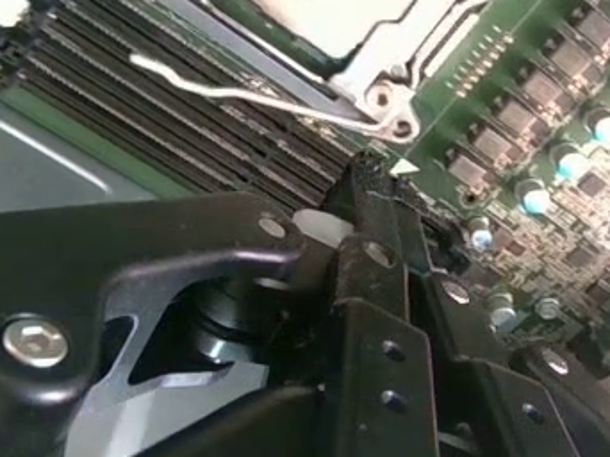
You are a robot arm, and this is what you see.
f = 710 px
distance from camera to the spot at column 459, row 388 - 0.099 m
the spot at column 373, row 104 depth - 0.197 m
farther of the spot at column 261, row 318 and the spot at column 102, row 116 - the spot at column 102, row 116
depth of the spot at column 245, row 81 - 0.202 m
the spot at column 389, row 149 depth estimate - 0.212 m
